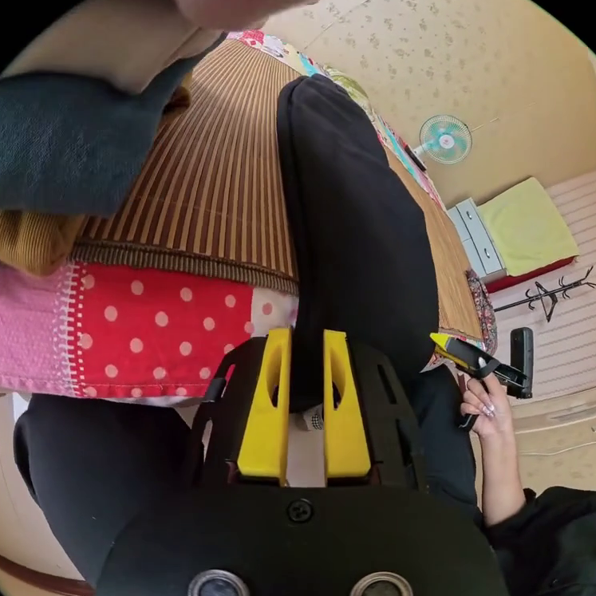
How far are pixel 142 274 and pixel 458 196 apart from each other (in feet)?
9.490

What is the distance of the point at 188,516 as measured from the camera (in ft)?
0.114

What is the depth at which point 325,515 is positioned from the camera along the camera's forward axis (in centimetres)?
3.6

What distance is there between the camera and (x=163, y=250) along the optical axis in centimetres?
14.7

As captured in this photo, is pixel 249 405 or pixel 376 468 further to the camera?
pixel 249 405

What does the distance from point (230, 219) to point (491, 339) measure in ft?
3.994

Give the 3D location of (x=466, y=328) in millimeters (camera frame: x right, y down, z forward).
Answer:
(567, 82, 628)

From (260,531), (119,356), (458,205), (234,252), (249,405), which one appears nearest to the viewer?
(260,531)

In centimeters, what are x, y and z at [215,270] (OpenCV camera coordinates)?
(-6.2, -2.2, 16.6)

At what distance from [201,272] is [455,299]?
755 mm

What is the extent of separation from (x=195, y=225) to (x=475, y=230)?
9.070ft

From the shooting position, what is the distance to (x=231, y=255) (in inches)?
7.02

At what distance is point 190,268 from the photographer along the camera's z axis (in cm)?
15.5

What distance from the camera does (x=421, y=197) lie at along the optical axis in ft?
2.963

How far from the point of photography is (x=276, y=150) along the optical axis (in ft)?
0.918

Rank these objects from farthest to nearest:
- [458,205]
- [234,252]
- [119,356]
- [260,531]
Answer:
[458,205] → [234,252] → [119,356] → [260,531]

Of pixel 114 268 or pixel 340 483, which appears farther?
pixel 114 268

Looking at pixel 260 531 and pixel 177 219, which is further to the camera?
pixel 177 219

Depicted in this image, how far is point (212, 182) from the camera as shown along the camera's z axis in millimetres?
196

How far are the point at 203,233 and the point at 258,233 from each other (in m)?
0.052

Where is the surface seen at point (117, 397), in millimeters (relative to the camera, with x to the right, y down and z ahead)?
(-138, 68, 127)

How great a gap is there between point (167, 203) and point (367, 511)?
219 millimetres

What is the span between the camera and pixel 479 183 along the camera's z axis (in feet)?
5.912
